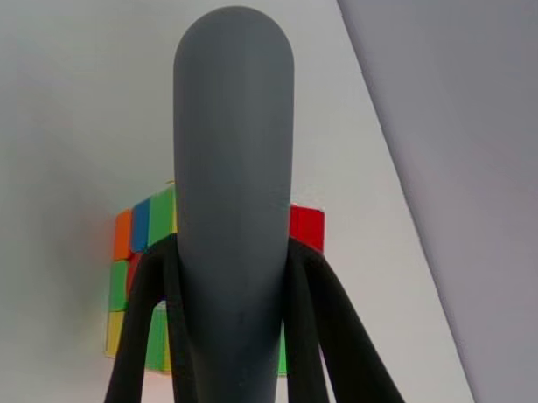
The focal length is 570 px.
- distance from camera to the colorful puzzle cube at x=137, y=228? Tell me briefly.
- I'd say 200 mm.
